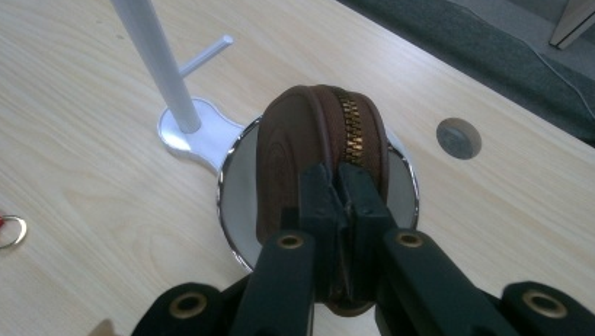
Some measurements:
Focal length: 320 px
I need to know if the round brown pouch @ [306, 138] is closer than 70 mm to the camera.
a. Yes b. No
b
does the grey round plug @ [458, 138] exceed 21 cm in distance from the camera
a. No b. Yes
b
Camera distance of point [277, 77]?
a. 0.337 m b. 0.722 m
a
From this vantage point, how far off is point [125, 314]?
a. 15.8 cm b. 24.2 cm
b
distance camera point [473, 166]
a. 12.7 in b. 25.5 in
a
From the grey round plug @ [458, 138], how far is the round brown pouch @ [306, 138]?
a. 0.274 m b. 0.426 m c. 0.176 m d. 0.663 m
a
